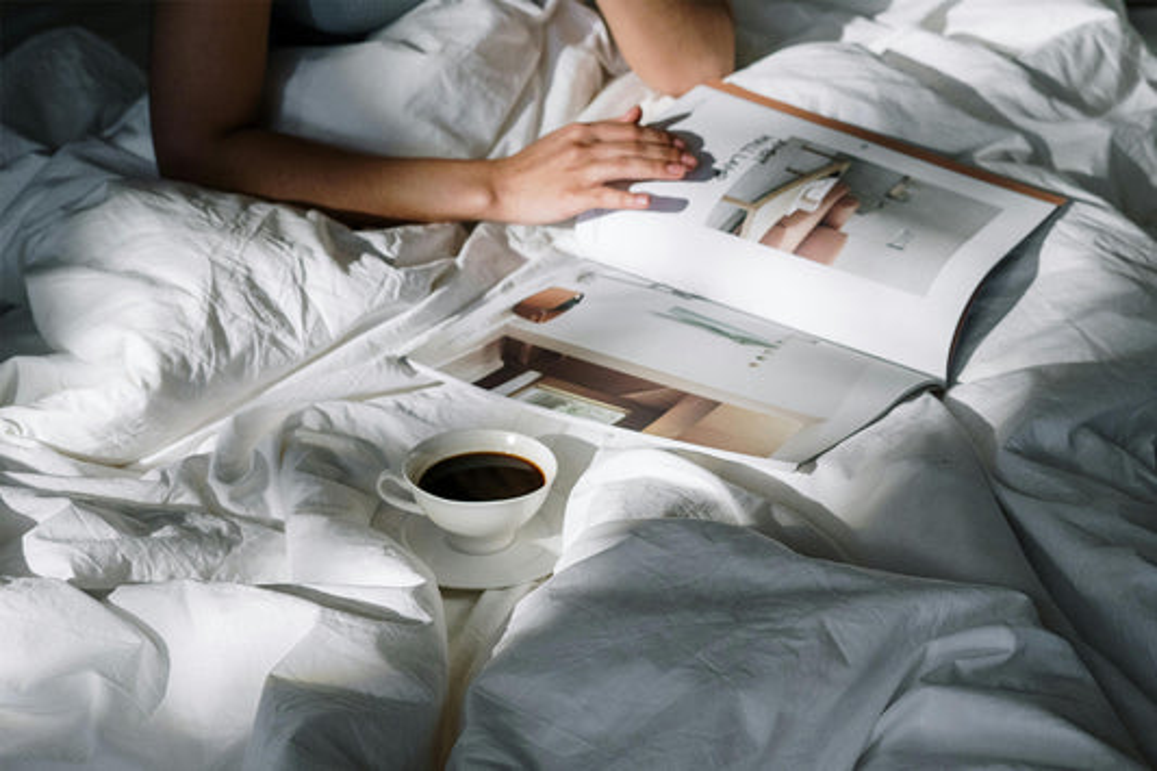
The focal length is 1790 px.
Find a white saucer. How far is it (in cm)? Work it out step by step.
Pixel: (485, 565)
Endpoints: (407, 544), (556, 557)
Apparent size = √((556 − 407)² + (557 − 544)²) = 150 px
Real size ≈ 9.9 cm
Depth = focal length × real size ÷ apparent size = 1790 × 9.9 ÷ 150 = 118.1 cm
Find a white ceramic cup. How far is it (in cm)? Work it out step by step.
Pixel: (469, 513)
Endpoints: (378, 489), (550, 487)
Apparent size = √((550 − 378)² + (489 − 487)²) = 172 px
Real size ≈ 11.2 cm
Depth = focal length × real size ÷ apparent size = 1790 × 11.2 ÷ 172 = 116.6 cm
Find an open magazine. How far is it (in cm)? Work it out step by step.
Pixel: (752, 287)
Endpoints: (420, 359), (1058, 203)
Apparent size = √((1058 − 420)² + (359 − 203)²) = 657 px
Real size ≈ 51.8 cm
Depth = focal length × real size ÷ apparent size = 1790 × 51.8 ÷ 657 = 141.1 cm
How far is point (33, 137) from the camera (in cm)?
168.9
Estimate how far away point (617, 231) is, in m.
1.49
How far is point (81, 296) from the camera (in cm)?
135.7
